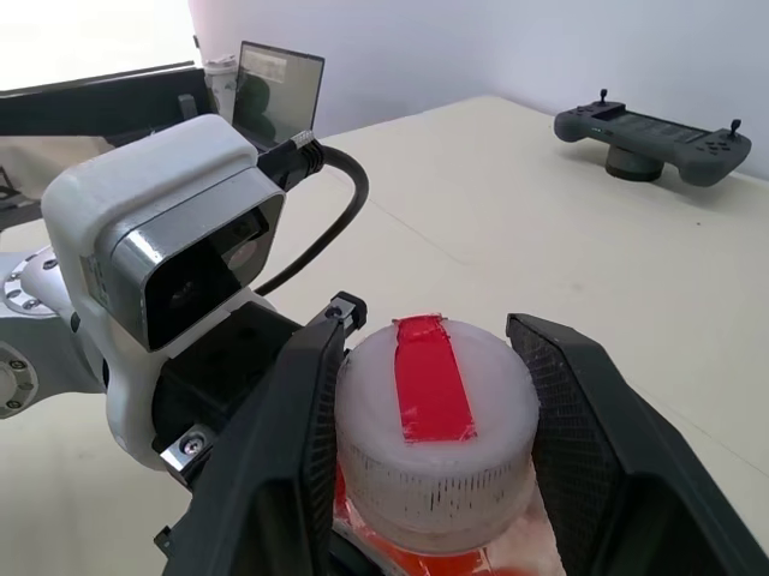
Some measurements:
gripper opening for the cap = 0.033 meters
